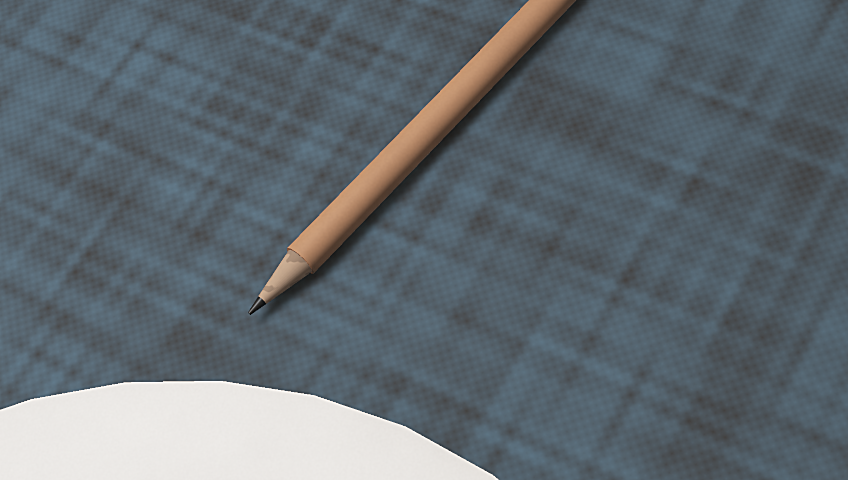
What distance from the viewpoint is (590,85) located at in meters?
0.369

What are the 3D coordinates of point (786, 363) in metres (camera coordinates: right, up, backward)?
(0.078, -0.027, -0.322)

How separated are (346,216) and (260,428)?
0.190ft

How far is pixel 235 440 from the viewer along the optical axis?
321 millimetres

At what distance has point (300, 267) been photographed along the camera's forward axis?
1.141ft

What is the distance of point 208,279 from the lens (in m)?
0.358

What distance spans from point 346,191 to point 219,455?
0.072m

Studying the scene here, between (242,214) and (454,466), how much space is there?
0.094 m

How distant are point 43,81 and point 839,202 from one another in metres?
0.208

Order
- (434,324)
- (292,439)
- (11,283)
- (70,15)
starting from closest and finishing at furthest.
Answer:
(292,439) → (434,324) → (11,283) → (70,15)

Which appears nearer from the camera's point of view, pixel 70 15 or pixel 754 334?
pixel 754 334

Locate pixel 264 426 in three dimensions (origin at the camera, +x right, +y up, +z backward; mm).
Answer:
(-34, -40, -321)

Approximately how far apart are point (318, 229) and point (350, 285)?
0.015 meters

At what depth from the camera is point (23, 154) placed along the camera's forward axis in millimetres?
387

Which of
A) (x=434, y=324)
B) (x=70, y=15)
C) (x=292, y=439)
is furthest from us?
(x=70, y=15)

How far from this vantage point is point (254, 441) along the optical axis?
12.59 inches

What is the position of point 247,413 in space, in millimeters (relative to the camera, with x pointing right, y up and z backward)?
(-38, -38, -323)

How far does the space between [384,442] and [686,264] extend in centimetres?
8.1

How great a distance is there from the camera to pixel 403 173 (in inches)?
14.10

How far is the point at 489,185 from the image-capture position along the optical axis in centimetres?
35.9

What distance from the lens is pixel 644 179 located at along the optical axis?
0.352m

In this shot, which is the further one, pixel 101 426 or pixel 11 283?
pixel 11 283
